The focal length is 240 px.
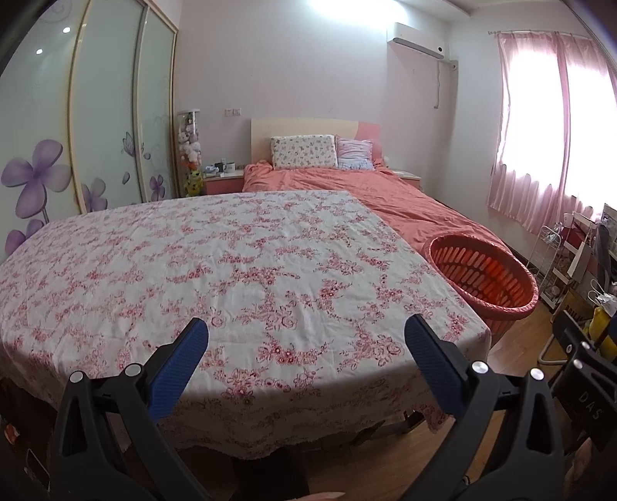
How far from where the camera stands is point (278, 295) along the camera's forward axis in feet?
0.923

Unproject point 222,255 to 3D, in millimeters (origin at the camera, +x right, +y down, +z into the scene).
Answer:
(-133, 6, 358)

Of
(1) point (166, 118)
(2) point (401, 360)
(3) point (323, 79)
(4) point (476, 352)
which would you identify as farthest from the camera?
(3) point (323, 79)

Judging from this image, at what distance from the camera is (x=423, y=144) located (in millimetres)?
2738

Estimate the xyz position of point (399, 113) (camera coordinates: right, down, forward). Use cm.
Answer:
(117.1, -174.5, 248.7)

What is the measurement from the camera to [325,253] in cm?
37.7

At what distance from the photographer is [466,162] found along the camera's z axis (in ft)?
7.958

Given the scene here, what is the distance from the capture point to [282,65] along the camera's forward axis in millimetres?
2001

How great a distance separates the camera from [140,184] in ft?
5.063

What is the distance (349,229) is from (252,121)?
7.565 ft

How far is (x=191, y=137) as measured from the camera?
2.043 metres

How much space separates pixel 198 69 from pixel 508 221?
3.806m

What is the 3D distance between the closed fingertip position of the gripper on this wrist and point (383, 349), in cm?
12.8

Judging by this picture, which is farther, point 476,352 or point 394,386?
point 476,352

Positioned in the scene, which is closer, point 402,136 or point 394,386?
point 394,386

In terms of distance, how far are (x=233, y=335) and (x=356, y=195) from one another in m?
1.567

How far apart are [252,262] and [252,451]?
265mm

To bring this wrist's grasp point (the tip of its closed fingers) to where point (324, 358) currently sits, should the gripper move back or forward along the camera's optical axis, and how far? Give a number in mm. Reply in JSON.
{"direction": "forward", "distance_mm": 73}

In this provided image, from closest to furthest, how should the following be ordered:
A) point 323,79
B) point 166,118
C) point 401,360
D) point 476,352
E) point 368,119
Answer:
1. point 401,360
2. point 476,352
3. point 166,118
4. point 323,79
5. point 368,119

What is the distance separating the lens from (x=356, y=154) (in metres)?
2.429

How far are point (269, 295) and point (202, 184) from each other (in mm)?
2443

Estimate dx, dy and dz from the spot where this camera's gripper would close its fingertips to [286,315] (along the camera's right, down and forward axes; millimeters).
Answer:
(-23, 35, 123)

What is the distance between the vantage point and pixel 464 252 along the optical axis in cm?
49.7

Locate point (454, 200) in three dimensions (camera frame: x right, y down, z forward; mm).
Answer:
(2023, -705, 2767)

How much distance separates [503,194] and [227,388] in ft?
9.615

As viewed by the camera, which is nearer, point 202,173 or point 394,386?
point 394,386

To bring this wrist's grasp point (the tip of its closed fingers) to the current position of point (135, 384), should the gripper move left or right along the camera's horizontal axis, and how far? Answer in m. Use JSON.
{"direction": "left", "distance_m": 0.057}
